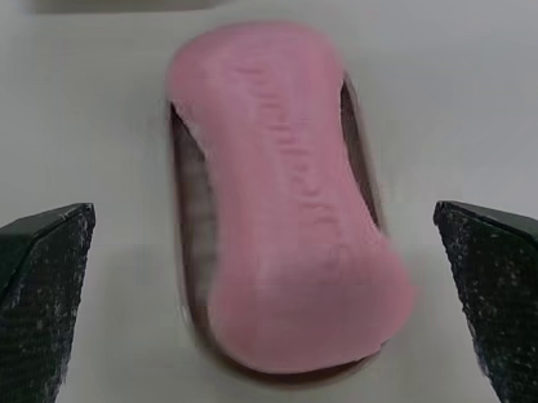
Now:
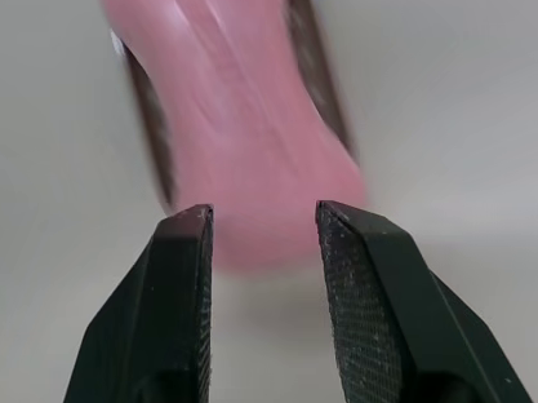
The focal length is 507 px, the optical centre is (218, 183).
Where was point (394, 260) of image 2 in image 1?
on the gripper
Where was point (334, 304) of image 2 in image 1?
on the gripper
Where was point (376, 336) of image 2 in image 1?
on the gripper
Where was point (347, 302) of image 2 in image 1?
on the gripper
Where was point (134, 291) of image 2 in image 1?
on the gripper
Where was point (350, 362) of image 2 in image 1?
on the gripper
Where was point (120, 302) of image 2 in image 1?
on the gripper
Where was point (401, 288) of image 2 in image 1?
on the gripper
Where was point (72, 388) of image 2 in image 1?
on the gripper
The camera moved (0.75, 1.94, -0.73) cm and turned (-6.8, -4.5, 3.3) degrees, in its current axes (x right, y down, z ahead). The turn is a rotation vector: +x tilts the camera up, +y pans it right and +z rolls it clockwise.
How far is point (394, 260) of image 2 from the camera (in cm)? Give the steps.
In image 1: it moves with the camera, so can't triangulate
Estimated depth ≈ 6.9 cm
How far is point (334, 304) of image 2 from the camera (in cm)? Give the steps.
In image 1: it moves with the camera, so can't triangulate
Estimated depth ≈ 8.7 cm
